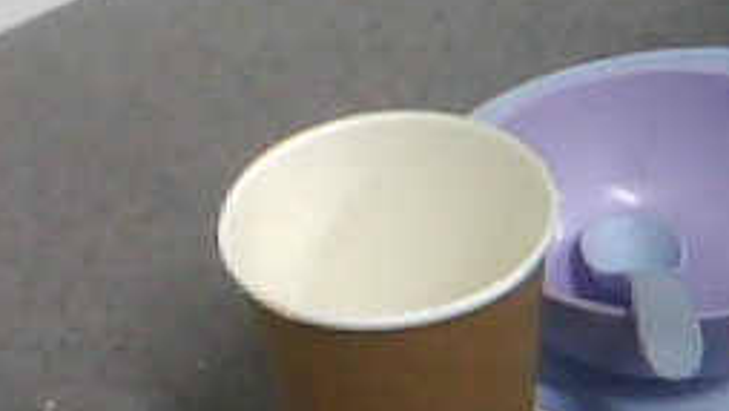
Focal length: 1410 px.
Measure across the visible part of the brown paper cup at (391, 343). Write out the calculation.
Physical span ≈ 7.6 cm
Edge pixels: (259, 329), (539, 360)
Span in the image = √((539 − 259)² + (360 − 329)²) = 282 px
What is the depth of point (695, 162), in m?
0.523
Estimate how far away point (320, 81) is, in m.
0.659
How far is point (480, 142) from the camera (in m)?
0.393
